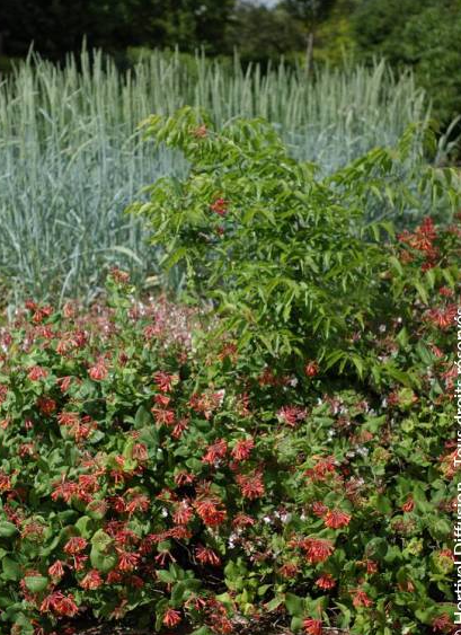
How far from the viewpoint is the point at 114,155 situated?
5.59 metres

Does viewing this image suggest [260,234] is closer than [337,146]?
Yes

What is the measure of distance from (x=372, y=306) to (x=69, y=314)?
3.24 ft

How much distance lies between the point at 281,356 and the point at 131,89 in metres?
3.81

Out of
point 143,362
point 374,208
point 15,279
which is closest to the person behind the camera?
point 143,362

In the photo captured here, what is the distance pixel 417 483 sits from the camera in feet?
9.07

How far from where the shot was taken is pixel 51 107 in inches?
230

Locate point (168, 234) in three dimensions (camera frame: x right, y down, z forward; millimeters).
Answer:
(-204, -274, 3375)

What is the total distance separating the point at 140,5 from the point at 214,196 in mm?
20322

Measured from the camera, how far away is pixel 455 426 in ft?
9.74

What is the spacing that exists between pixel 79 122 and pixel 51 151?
0.73ft

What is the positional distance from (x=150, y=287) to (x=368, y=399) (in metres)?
2.41

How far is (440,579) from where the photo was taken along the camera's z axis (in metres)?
2.62

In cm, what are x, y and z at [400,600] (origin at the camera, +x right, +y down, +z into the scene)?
(42, 70, 255)

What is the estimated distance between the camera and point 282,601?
8.81 ft

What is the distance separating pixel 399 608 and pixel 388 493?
1.07 ft

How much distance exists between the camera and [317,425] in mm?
2895

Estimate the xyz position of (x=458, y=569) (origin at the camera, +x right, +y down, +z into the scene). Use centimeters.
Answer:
(59, 66, 267)

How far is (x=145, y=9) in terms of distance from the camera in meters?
22.6

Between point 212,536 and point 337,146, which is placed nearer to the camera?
point 212,536

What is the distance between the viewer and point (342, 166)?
6.29 meters

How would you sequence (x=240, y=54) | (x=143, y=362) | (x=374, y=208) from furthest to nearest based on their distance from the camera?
(x=240, y=54) > (x=374, y=208) > (x=143, y=362)

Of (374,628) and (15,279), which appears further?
(15,279)
